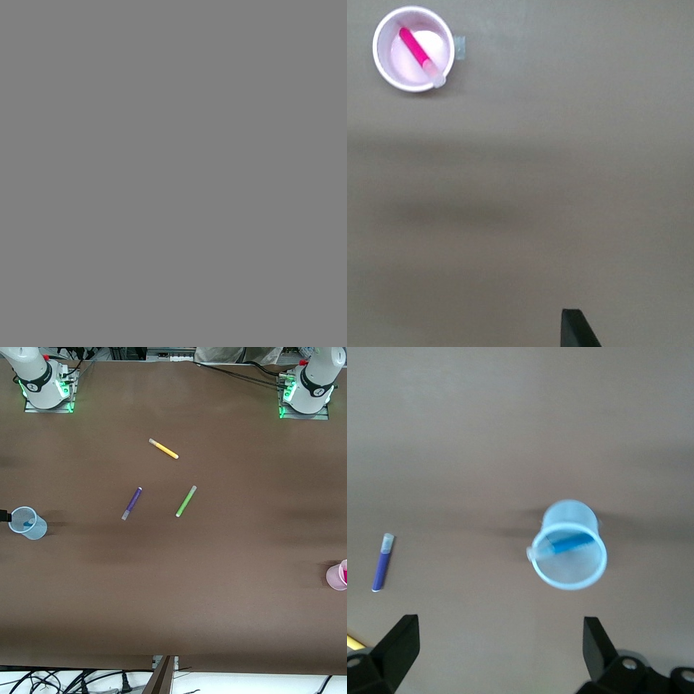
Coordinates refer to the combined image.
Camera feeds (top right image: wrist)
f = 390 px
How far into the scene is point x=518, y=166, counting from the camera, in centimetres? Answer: It's roughly 57.1 centimetres from the lens.
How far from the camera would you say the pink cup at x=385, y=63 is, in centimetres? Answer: 45.9 centimetres, roughly.
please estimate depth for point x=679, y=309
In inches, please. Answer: Roughly 26.8 inches from the viewpoint.
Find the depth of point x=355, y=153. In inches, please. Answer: Approximately 20.8 inches.
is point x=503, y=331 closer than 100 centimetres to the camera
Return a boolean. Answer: true
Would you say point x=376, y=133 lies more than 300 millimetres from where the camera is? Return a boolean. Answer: true
